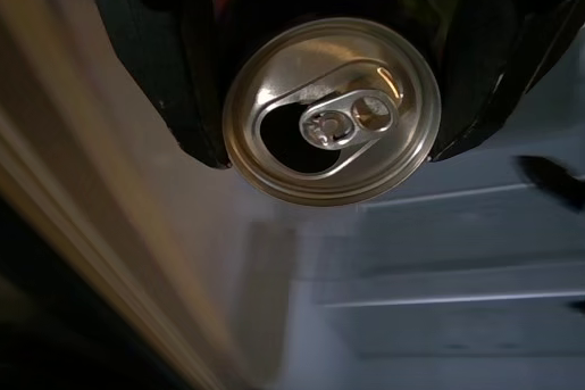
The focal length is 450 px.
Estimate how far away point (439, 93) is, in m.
0.086
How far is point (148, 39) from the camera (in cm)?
6.5
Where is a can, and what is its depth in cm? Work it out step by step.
Position in the image: (327, 18)
Edges: (222, 68), (434, 68)
Size in pixels = 434 - 222 = 212 px
Real size ≈ 3.9 cm
Depth = focal length · real size / size in pixels = 450 · 3.9 / 212 = 8.3 cm
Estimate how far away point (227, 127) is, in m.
0.088
